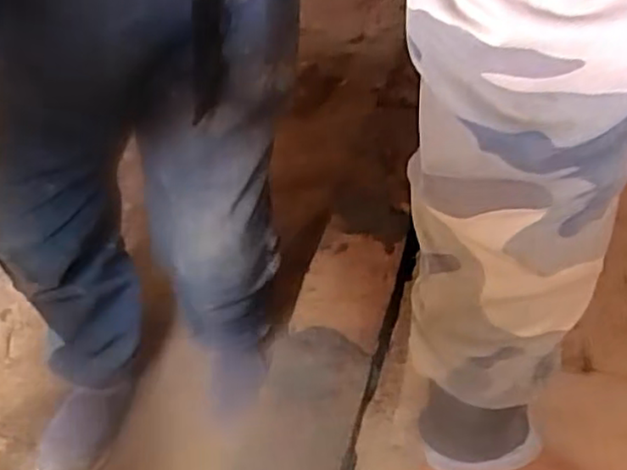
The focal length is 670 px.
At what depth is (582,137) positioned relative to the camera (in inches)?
11.76

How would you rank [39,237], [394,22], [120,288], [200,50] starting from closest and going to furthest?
[200,50] → [39,237] → [120,288] → [394,22]

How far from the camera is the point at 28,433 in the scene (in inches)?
42.81

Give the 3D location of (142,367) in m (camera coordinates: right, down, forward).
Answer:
(-0.293, 0.228, 1.153)

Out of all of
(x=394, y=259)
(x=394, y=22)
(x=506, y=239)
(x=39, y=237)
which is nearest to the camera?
(x=506, y=239)

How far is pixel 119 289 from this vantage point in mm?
956

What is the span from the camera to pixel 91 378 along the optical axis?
1.029 meters

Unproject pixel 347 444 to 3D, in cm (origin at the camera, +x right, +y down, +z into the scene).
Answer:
(3.5, 21.4, 67.9)

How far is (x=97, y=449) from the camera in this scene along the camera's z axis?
1002 mm

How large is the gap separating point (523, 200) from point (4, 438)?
39.98 inches

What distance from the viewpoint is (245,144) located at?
0.626 metres

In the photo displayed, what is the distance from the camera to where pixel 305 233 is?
1545mm

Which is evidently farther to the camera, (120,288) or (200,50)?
(120,288)

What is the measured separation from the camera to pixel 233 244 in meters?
0.665

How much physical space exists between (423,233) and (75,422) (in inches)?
30.42

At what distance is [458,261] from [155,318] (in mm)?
899

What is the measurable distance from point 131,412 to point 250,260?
1.684ft

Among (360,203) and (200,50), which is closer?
(200,50)

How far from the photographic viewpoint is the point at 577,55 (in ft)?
0.899

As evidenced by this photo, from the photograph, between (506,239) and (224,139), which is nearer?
(506,239)

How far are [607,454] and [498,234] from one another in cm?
27.6

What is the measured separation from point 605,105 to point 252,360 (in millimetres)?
906

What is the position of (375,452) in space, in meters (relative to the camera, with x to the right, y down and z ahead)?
(0.054, 0.189, 0.577)
